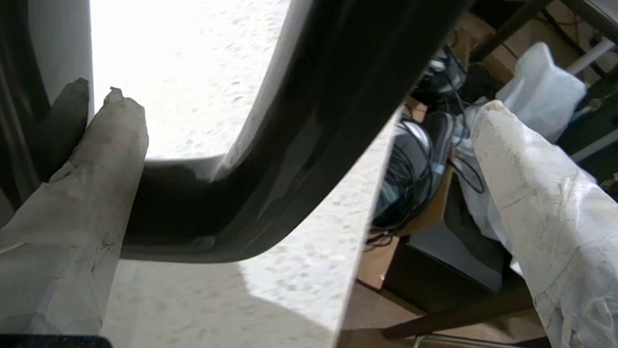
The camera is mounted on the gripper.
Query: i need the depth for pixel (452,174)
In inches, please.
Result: 42
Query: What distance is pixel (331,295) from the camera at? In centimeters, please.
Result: 22
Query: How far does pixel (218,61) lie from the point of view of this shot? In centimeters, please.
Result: 26
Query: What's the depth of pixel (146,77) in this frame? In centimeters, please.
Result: 23
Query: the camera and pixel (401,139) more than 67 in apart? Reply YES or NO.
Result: NO
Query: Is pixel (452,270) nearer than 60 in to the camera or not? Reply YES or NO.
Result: YES
